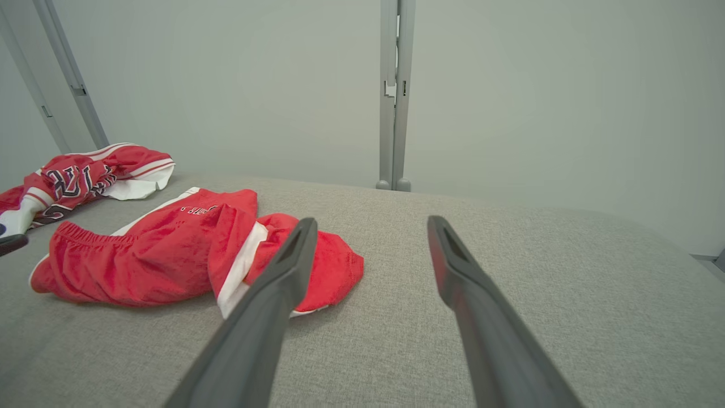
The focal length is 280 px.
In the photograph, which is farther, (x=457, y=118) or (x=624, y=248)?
(x=457, y=118)

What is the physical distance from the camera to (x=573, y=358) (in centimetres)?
19.9

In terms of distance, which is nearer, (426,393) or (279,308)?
(279,308)

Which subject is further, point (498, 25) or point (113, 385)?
point (498, 25)

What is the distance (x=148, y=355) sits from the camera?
206 millimetres

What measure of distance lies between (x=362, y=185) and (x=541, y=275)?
555mm

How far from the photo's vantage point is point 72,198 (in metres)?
0.37

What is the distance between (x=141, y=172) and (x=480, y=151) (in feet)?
2.32

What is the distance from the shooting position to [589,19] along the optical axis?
1.703 ft

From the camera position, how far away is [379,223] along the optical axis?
35.3 centimetres

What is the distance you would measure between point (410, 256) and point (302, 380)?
0.509 feet

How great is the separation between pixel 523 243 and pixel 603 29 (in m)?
0.53

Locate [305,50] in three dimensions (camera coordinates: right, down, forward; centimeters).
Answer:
(-13.0, -35.7, 64.5)

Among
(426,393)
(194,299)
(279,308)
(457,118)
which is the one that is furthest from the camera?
(457,118)

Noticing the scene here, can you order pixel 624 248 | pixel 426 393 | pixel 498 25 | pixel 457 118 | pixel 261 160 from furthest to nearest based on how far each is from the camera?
1. pixel 261 160
2. pixel 457 118
3. pixel 498 25
4. pixel 624 248
5. pixel 426 393

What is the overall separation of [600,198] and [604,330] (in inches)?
24.63

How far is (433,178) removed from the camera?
2.460 feet

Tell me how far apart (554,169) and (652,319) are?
1.738 ft

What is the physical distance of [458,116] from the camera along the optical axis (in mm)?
658

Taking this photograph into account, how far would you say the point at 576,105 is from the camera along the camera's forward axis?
0.59 m

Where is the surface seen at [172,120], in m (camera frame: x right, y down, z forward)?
(-0.560, -0.245, 0.813)

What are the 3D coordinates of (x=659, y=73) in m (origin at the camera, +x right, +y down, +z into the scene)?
(0.611, -0.266, 0.533)

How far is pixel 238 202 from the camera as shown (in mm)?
362
